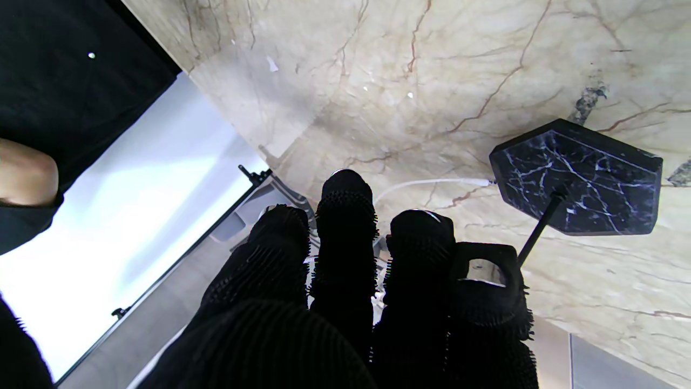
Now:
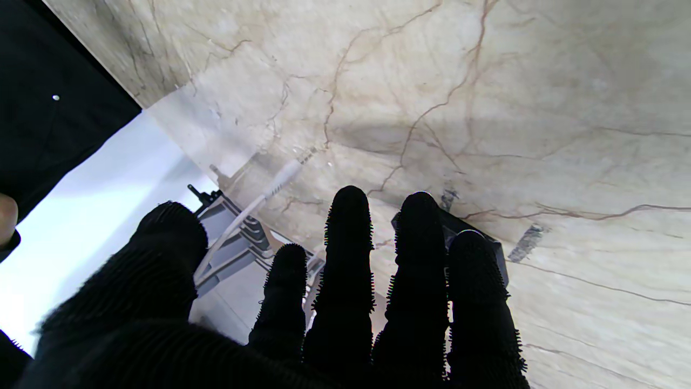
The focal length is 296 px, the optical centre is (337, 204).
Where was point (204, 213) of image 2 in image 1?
[253, 193]
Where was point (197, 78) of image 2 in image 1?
[257, 21]
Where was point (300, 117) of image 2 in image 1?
[381, 33]
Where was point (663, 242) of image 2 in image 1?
out of view
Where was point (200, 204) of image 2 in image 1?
[250, 185]
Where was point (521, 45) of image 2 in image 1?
out of view
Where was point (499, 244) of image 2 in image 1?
[659, 161]
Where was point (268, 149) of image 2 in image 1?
[331, 96]
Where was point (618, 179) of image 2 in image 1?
out of view
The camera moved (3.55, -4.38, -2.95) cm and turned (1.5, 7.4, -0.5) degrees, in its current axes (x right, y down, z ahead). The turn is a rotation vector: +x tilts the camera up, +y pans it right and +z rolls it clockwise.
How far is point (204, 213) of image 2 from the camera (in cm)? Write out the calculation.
In image 1: (253, 193)
Lens distortion: small
Without the rotation = (253, 193) rotated by (-1.5, -7.4, 0.5) degrees = (210, 199)
Shift in y = 199 − 213 = -14 px
Pixels from centre = 199 − 204 = -5 px
Depth = (focal length × move down − pixels from centre × move ahead) / shift = (296 × (-4.38) − (-5) × (-2.95)) / (-14) = (-1296.48 − 14.75) / (-14) = -1311.23 / (-14) = 93.7 cm
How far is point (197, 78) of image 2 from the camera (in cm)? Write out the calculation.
In image 1: (257, 21)
Lens distortion: small
Without the rotation = (257, 21) rotated by (-1.5, -7.4, 0.5) degrees = (218, 23)
Shift in y = 23 − 78 = -55 px
Pixels from centre = 23 − 204 = -181 px
Depth = (focal length × move down − pixels from centre × move ahead) / shift = (296 × (-4.38) − (-181) × (-2.95)) / (-55) = (-1296.48 − 533.95) / (-55) = -1830.43 / (-55) = 33.3 cm
